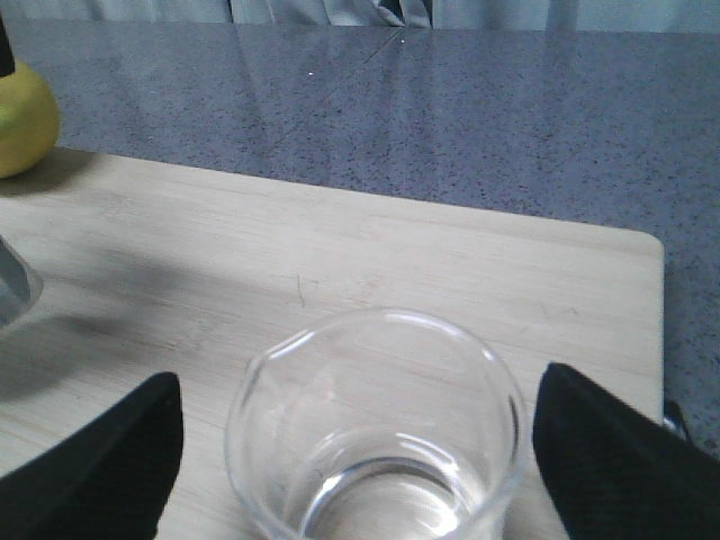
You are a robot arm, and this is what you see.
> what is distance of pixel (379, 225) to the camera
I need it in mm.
242 mm
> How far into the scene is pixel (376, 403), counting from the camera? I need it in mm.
162 mm
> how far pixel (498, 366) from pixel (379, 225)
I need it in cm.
9 cm
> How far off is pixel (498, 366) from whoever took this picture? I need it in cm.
17 cm
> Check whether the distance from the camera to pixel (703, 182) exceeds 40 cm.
Nope
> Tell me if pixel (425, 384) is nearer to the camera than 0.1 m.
Nope
